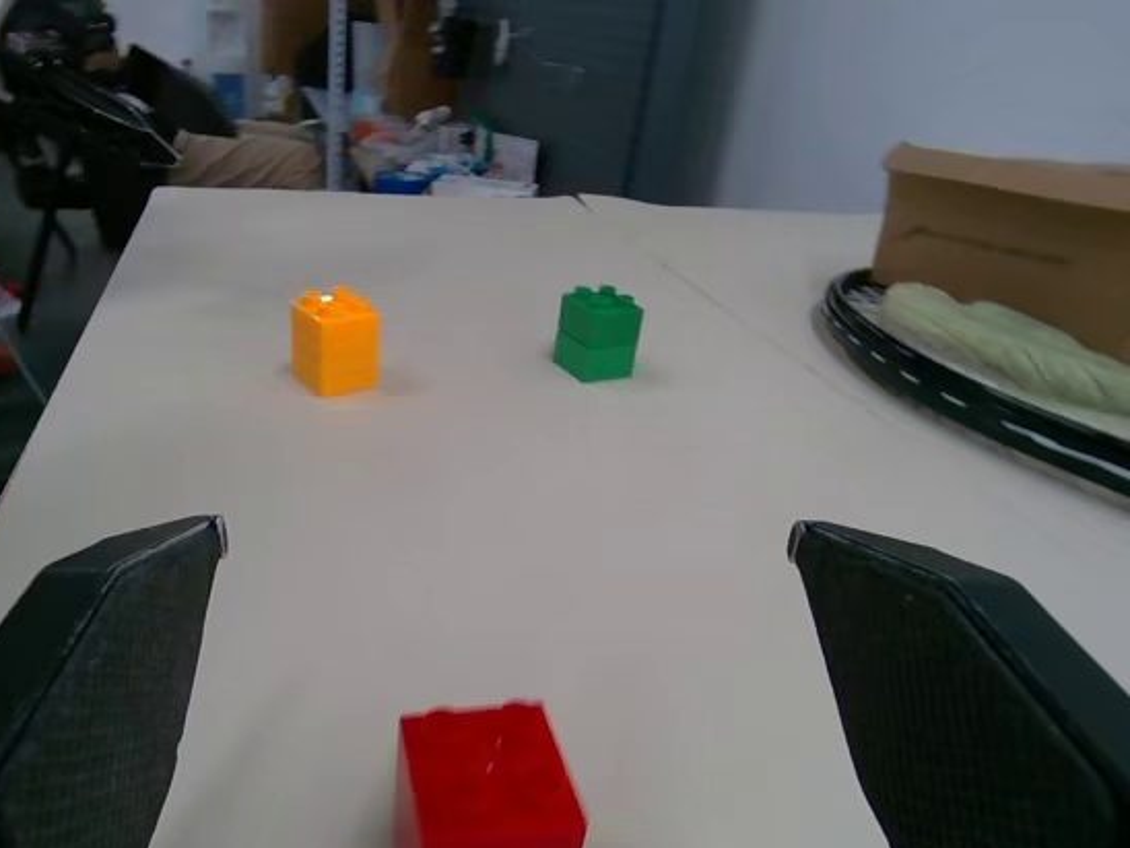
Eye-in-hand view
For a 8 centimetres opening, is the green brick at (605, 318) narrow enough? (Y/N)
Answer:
Y
